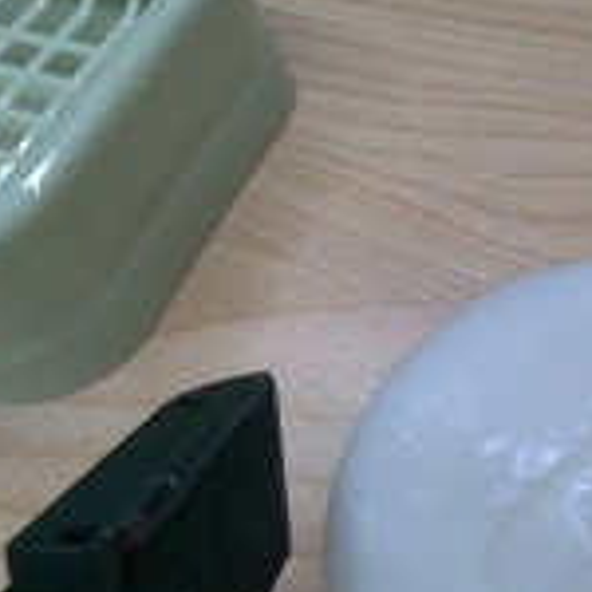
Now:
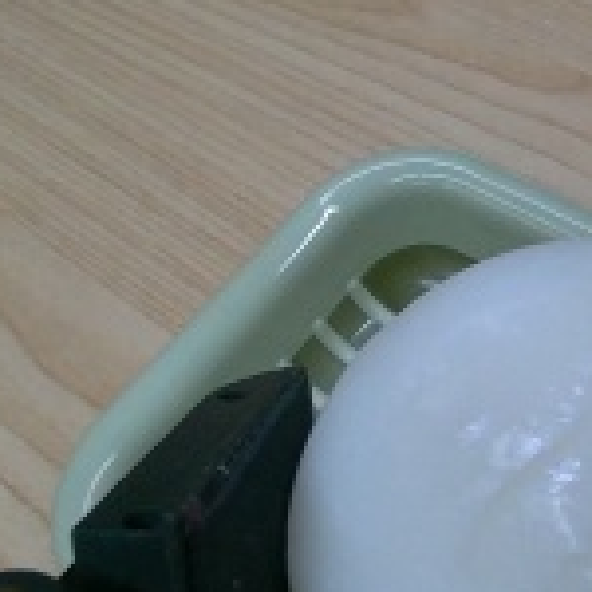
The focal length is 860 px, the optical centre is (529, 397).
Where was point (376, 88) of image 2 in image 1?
out of view
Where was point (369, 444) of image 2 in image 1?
moved
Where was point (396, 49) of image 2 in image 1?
out of view
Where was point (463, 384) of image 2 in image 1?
moved
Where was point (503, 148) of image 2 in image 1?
out of view
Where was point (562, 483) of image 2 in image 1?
moved
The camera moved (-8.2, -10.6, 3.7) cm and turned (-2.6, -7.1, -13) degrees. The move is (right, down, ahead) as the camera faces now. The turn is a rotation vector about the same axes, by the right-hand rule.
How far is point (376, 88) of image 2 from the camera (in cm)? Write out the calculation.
Same point in image 1: out of view, so can't triangulate
Depth by eye ≈ 18.7 cm
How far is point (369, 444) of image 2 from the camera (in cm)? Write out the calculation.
Same point in image 1: it moved, so can't triangulate
Depth by eye ≈ 8.2 cm
